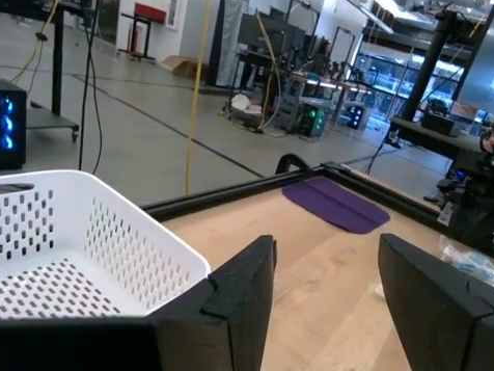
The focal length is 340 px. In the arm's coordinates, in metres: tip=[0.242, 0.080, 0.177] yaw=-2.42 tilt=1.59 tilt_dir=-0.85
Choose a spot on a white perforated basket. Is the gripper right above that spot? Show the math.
White perforated basket: at (52, 256)
Going straight down, the gripper lands: below the picture
Offset right in the picture ≈ -0.198 m
Offset up in the picture ≈ 0.184 m
Picture right, in the arm's axes = (cos(yaw), sin(yaw)) = (cos(-2.42), sin(-2.42)) = (-0.751, -0.661)
Picture up, in the arm's axes = (-sin(yaw), cos(yaw)) = (0.661, -0.751)
Move = offset right · picture right + offset up · picture up = -0.198 · (-0.751, -0.661) + 0.184 · (0.661, -0.751) = (0.270, -0.007) m
Goal = tip + move = (0.242, 0.080) + (0.270, -0.007) = (0.512, 0.073) m
Distance to move = √(0.270² + (-0.007)²) = 0.270 m
Lined up (within 0.02 m)? 0.270 ≥ 0.02, so no
